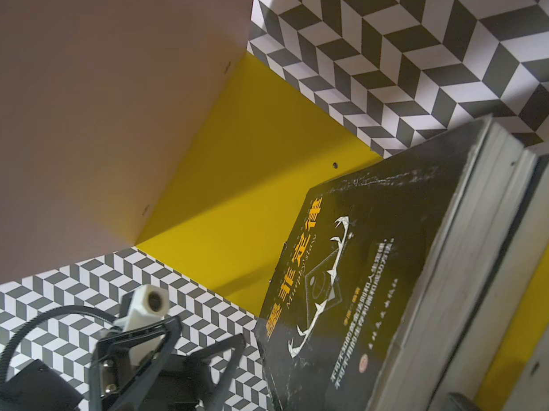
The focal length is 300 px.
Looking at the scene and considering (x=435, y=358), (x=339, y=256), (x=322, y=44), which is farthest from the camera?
(x=322, y=44)

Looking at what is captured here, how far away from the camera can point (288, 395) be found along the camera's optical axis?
134 mm

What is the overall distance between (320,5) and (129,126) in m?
0.249

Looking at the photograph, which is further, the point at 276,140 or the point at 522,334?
the point at 276,140

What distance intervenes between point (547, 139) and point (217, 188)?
0.299 m

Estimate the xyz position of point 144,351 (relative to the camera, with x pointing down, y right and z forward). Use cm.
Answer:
(12.0, -11.5, 24.6)

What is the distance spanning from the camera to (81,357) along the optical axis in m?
0.521

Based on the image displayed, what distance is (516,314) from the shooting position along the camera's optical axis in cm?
9.4

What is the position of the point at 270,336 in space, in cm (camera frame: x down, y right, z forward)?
(8.6, -0.3, 20.0)

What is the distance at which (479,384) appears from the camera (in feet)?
0.299

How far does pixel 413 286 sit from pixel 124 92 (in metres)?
0.127

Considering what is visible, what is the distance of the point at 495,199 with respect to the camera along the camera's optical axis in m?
0.091

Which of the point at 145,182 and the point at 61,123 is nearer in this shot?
the point at 61,123

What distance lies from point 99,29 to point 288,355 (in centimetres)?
15.4

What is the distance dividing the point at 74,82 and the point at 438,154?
0.121 meters

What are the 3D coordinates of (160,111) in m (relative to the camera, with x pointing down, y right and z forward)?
(-0.051, -0.067, 0.175)

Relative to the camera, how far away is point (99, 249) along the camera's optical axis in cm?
18.8

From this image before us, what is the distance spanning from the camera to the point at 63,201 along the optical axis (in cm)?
11.7

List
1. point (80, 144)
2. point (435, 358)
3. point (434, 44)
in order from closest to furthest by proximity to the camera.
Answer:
point (435, 358) < point (80, 144) < point (434, 44)

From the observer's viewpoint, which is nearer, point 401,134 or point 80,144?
point 80,144

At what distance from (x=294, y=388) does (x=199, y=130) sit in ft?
0.751

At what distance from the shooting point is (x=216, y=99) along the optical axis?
0.294 meters

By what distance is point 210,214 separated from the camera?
0.287 metres
